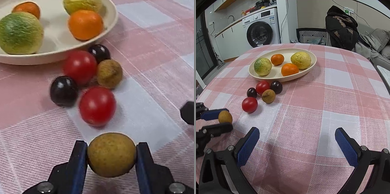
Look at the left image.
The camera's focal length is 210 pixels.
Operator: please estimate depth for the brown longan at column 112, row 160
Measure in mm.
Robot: 104 mm
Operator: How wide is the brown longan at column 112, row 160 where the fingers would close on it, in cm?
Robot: 2.6 cm
